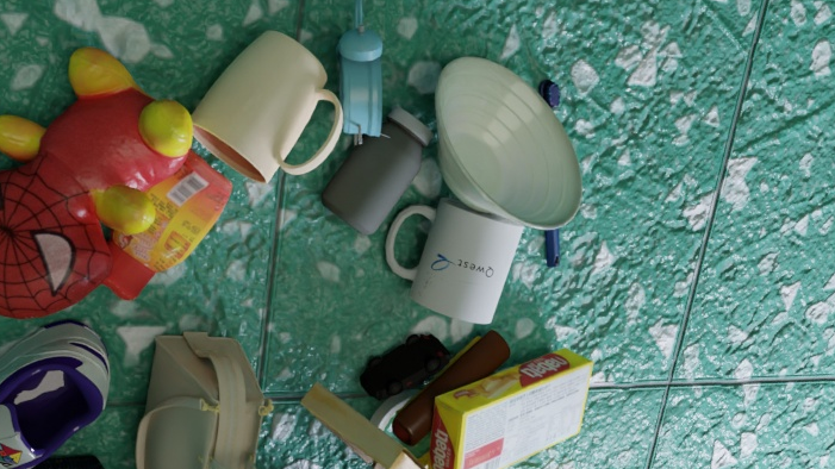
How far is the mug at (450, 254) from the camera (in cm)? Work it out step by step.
Endpoints: (386, 235), (506, 278)
Real span ≈ 12.1 cm
Apparent span = sqrt((506 - 386)^2 + (278 - 235)^2) = 127 px
Focal length ≈ 1090 px
Distance = focal length * real span / apparent span = 1090 * 12.1 / 127 = 103.9 cm
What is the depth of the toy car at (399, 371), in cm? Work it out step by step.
Endpoints: (363, 389), (443, 344)
Real span ≈ 9.0 cm
Apparent span = sqrt((443 - 363)^2 + (389 - 344)^2) = 92 px
Distance = focal length * real span / apparent span = 1090 * 9.0 / 92 = 106.6 cm
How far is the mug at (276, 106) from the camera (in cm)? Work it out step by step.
Endpoints: (319, 61), (231, 167)
Real span ≈ 11.3 cm
Apparent span = sqrt((319 - 231)^2 + (167 - 61)^2) = 138 px
Distance = focal length * real span / apparent span = 1090 * 11.3 / 138 = 89.3 cm
